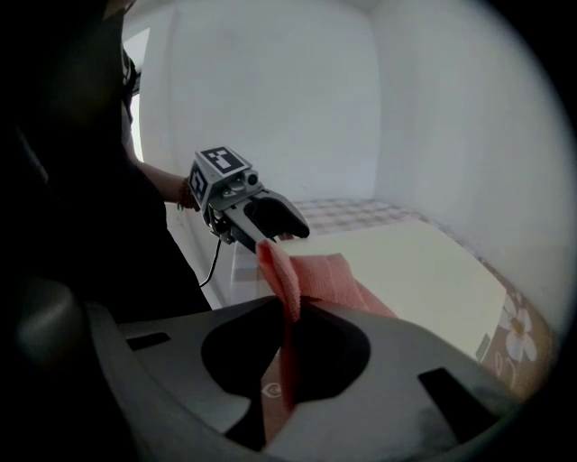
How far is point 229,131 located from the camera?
1.456ft

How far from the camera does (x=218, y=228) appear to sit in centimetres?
19.4

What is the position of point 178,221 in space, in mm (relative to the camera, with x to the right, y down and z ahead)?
(-546, -28, 557)

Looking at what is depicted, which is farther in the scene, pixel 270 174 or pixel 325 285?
pixel 270 174

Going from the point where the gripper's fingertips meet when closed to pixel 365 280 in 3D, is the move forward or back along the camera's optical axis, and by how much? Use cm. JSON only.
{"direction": "forward", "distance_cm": 3.5}

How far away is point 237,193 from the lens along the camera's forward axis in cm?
19.6

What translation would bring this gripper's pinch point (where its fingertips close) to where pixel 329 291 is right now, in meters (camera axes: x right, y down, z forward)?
(0.042, 0.002, 0.003)

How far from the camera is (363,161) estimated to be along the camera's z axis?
0.583m

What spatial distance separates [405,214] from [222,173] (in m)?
0.581

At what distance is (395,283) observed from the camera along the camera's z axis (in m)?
0.132

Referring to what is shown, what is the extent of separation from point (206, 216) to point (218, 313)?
16.8 centimetres

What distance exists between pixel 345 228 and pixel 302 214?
154 millimetres

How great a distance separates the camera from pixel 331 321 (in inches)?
2.62

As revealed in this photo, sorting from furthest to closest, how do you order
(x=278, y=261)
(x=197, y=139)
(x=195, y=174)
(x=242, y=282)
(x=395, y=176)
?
(x=395, y=176)
(x=197, y=139)
(x=242, y=282)
(x=195, y=174)
(x=278, y=261)

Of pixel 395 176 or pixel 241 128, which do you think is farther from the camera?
pixel 395 176

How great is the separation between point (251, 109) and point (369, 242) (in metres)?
0.593

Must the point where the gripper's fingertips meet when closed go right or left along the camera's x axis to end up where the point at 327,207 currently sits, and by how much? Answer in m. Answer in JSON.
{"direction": "right", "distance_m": 0.152}

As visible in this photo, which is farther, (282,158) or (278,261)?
(282,158)

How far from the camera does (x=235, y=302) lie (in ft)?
0.567

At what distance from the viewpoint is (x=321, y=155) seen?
54.7 centimetres

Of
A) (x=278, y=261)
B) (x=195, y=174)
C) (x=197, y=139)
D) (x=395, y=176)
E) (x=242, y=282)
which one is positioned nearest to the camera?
(x=278, y=261)

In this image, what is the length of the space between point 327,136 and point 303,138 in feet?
0.361

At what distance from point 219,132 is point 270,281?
595 mm

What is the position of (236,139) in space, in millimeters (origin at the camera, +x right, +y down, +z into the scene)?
(-209, -348, 464)

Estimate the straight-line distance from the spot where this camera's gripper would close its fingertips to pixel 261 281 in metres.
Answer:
0.116

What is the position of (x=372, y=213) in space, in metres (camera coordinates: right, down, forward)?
(0.301, -0.051, 0.447)

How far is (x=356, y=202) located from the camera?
1.806 ft
